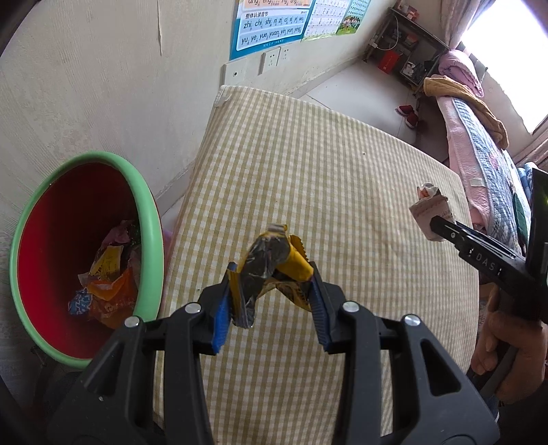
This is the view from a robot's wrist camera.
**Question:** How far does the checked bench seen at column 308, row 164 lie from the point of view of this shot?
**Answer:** 262mm

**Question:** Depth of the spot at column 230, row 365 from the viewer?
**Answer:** 157mm

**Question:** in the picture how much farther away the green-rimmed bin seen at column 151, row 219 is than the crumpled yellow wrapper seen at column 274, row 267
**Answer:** 67mm

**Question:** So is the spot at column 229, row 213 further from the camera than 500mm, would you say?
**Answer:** no

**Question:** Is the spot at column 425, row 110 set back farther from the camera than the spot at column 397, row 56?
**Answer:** no

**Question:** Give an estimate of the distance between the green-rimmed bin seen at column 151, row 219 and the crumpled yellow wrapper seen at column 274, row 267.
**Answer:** 127mm

